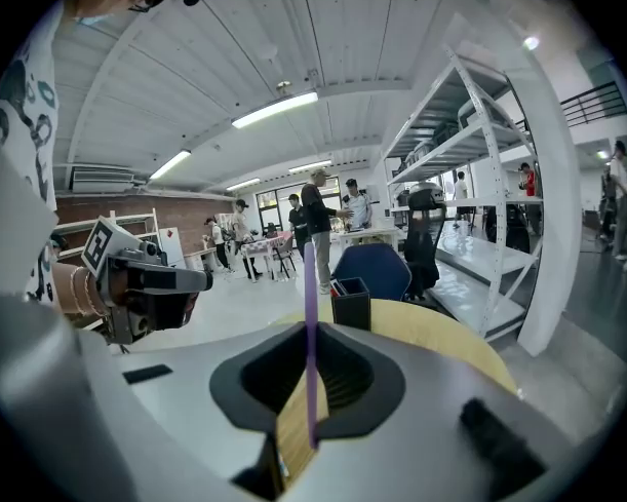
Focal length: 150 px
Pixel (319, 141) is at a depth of 323.9 cm.
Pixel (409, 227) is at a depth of 138.9 cm.
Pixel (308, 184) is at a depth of 191.6 cm.
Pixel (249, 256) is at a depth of 285.4 cm.
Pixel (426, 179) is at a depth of 195.2 cm.
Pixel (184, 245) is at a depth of 398.3 cm.
